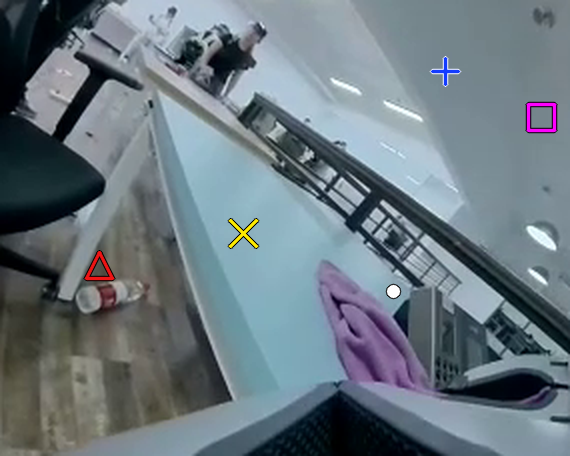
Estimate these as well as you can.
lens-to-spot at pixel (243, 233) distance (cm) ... 37
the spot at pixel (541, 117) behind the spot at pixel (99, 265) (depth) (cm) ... 140
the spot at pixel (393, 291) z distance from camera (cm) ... 73
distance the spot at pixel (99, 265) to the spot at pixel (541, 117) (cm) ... 428
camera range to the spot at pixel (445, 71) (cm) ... 293
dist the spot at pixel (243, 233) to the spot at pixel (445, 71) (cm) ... 367
